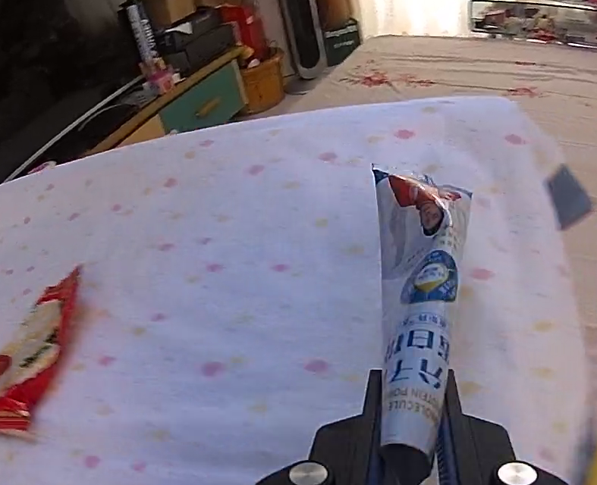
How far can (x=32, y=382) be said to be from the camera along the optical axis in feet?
0.696

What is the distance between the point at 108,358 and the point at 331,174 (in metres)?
0.166

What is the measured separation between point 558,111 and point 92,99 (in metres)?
1.772

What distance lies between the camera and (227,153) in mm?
320

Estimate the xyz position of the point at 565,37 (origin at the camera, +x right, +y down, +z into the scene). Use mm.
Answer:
(1201, -1012, 1793)

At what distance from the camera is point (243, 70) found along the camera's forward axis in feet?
6.931

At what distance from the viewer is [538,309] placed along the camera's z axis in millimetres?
207

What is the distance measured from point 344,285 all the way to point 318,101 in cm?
160.6

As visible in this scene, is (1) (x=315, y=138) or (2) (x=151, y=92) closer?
(1) (x=315, y=138)

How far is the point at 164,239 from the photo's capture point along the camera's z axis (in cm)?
29.5

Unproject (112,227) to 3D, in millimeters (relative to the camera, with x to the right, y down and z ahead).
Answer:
(-138, -12, 324)

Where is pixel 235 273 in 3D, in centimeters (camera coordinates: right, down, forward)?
(-3.4, 1.6, 25.1)

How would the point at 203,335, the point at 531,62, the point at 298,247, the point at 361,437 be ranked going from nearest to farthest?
the point at 361,437 → the point at 203,335 → the point at 298,247 → the point at 531,62

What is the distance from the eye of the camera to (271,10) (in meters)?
2.195

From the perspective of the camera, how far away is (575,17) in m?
1.755

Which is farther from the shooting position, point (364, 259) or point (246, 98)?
point (246, 98)

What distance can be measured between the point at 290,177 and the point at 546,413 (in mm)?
198

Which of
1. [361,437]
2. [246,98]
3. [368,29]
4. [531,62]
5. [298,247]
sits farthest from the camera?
[368,29]

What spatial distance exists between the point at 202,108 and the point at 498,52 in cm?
130.0

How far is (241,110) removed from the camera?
85.79 inches

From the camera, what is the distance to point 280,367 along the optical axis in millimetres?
196

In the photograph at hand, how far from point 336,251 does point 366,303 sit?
3.9cm
